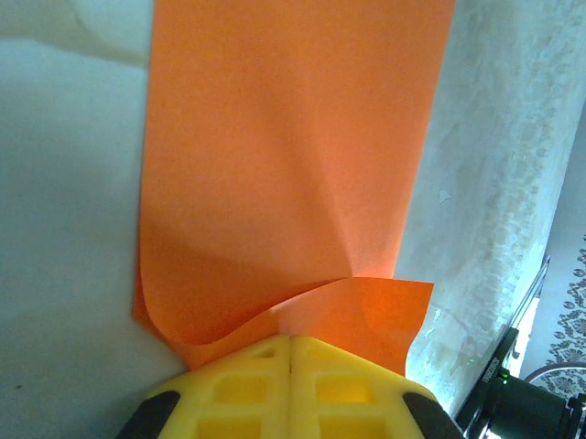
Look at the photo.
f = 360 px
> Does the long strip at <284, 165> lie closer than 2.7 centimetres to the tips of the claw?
Nope
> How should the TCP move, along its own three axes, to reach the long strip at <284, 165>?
0.1 centimetres to the left; 4.8 centimetres up; 0.8 centimetres forward
